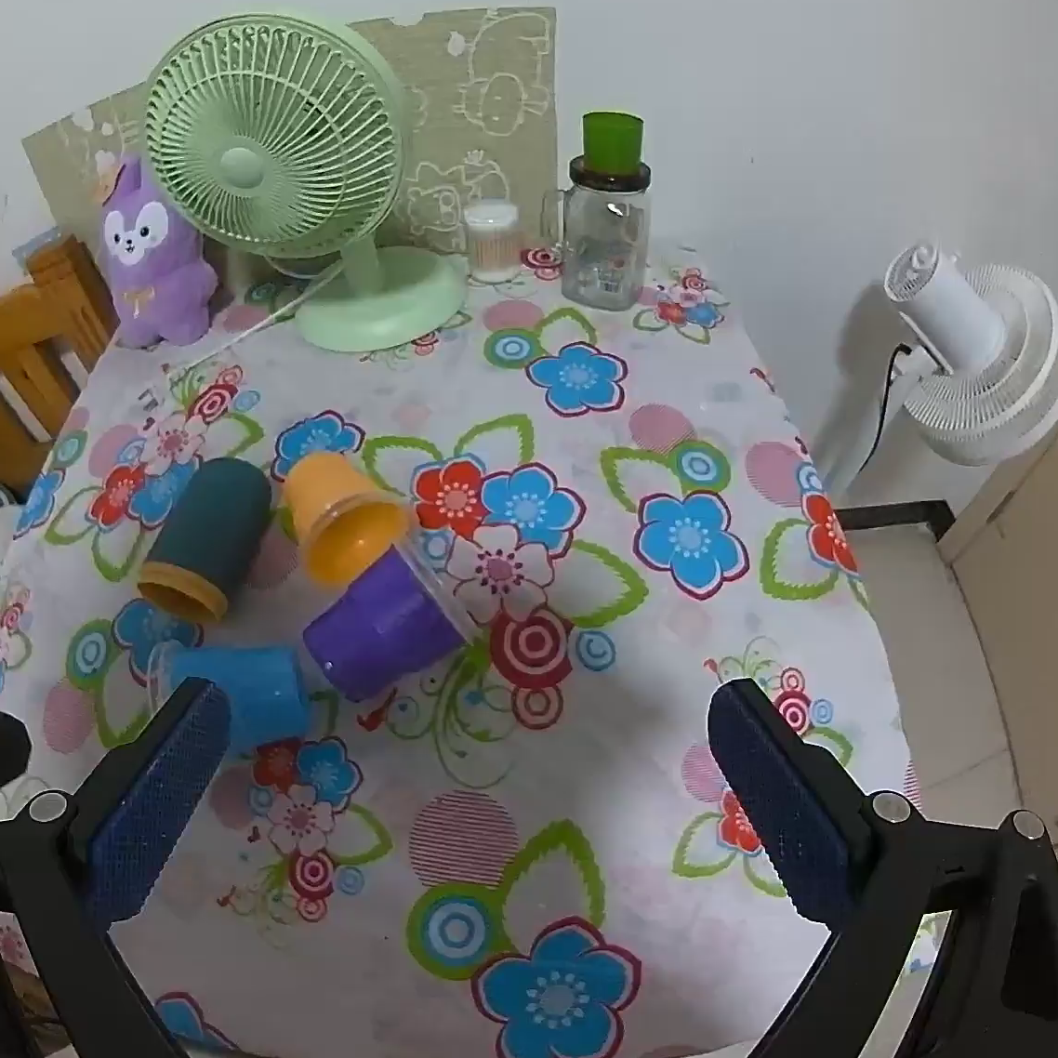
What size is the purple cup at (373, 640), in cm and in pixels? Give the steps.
Actual size ≈ 7.9 cm
Edges: (328, 680), (441, 584)
Size in the image = sqrt((441 - 328)^2 + (680 - 584)^2) = 148 px
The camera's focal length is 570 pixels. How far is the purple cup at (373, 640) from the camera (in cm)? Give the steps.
Depth = focal length * actual size / size in the image = 570 * 7.9 / 148 = 30.4 cm
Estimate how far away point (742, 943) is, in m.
0.218
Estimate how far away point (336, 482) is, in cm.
33.6
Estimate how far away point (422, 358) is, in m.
0.494
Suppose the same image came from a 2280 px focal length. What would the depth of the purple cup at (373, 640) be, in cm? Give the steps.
Depth = focal length * actual size / size in the image = 2280 * 7.9 / 148 = 121.7 cm
